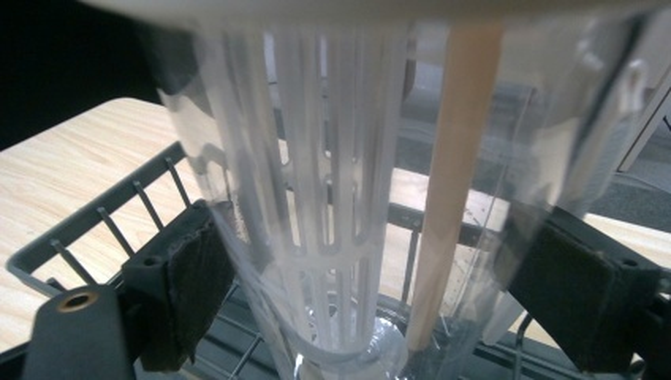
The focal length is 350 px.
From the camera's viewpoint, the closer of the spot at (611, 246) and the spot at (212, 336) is the spot at (611, 246).
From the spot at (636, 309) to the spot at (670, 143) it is 193.0 centimetres.
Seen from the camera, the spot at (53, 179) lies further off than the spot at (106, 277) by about 9.0 centimetres.
